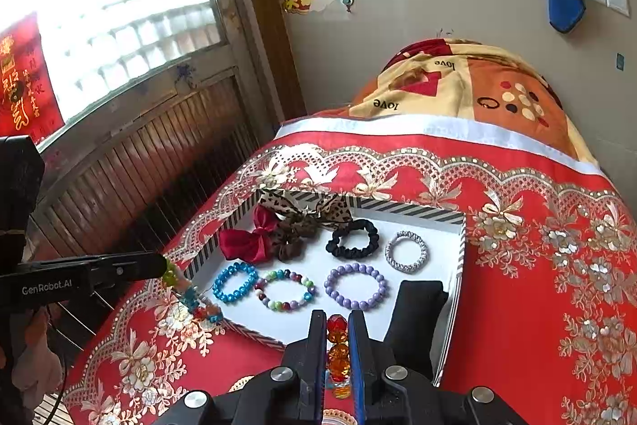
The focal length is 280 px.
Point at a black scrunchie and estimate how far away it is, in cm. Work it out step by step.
Location: (359, 224)
Endpoints: (331, 239), (378, 239)
Size in the image = 378 - 331 = 47 px
Real size ≈ 6.1 cm
Depth = focal length × real size / size in the image = 280 × 6.1 / 47 = 36.3 cm
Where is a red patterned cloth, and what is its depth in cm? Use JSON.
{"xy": [560, 320], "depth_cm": 23.2}
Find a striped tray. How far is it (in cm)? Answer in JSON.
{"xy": [442, 228], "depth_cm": 35.4}
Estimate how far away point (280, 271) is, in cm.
34.8
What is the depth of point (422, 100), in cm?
48.7
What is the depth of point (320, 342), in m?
0.096
